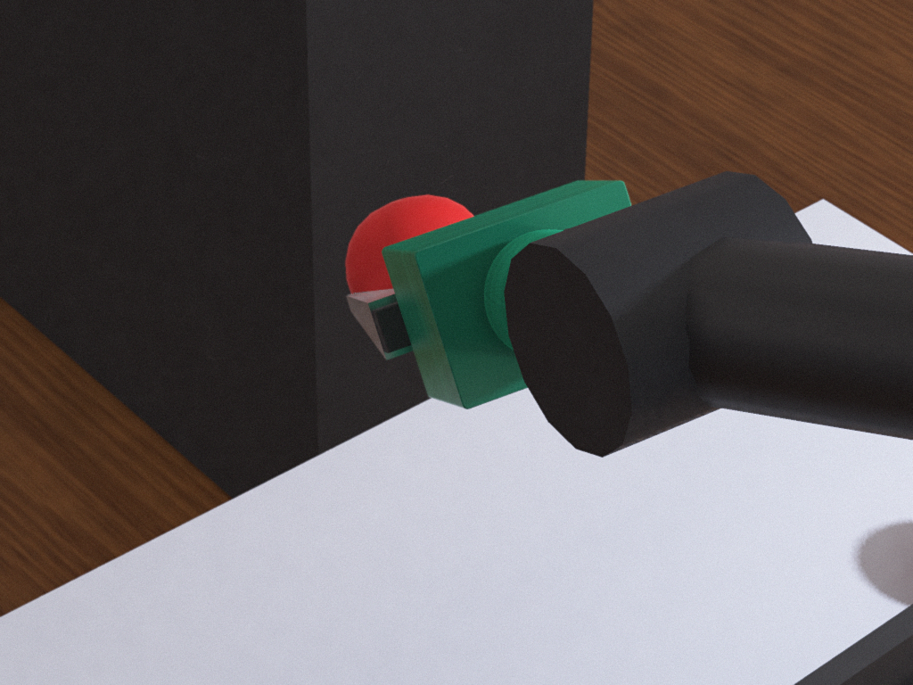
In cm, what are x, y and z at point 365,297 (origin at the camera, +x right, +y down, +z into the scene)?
(-3.5, -1.7, 101.6)

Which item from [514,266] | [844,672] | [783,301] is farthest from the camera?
[844,672]

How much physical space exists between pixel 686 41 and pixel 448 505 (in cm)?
193.3

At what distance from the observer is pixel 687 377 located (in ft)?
2.531

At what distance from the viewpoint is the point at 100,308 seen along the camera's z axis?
2.569 metres

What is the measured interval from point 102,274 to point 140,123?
9.05 inches

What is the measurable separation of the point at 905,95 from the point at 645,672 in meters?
1.961

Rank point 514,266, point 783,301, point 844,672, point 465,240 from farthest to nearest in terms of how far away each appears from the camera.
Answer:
point 844,672, point 465,240, point 514,266, point 783,301

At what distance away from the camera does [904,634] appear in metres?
1.129

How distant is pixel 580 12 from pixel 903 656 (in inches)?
47.96

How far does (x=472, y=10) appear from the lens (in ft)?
7.172

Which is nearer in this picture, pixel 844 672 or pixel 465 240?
pixel 465 240

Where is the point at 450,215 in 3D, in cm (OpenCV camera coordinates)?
(-0.2, -5.1, 107.4)

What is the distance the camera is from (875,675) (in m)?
1.124

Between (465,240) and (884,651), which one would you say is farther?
(884,651)

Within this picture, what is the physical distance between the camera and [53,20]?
2408 mm

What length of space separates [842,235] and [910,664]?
1.313ft

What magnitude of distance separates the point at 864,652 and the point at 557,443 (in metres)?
0.265

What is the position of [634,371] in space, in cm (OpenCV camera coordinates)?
(5.0, 0.8, 76.0)

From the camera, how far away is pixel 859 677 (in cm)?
111.4

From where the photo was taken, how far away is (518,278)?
2.617 ft

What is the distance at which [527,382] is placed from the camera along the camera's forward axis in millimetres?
815

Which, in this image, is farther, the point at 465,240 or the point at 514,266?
the point at 465,240
